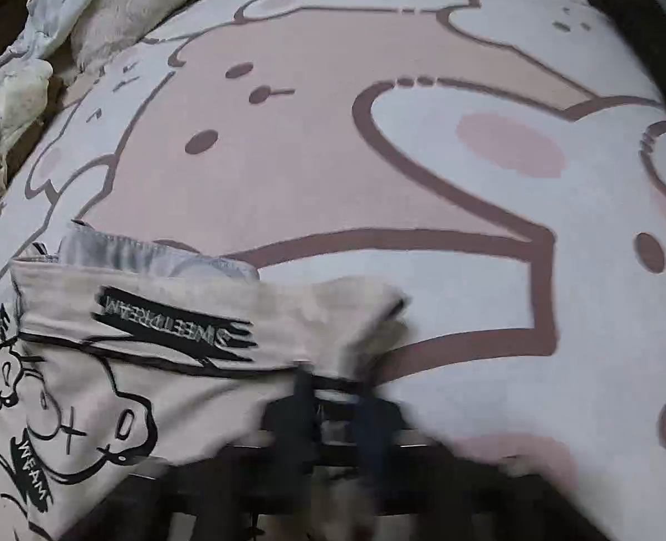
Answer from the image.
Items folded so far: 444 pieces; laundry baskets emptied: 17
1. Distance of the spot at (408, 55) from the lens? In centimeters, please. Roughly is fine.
20cm
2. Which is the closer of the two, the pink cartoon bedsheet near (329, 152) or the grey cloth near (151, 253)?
the grey cloth
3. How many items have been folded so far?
So far, 444 pieces have been folded.
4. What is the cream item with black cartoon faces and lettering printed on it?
It appears to be a folded piece of clothing made of printed fabric.
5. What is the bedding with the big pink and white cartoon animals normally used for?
It is used to cover a bed so that someone can lie on it comfortably.
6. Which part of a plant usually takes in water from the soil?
The roots
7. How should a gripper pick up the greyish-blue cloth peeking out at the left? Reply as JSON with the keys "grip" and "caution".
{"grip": "pinch the exposed edge gently and lift slowly", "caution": "avoid dragging the fabric lying over it"}
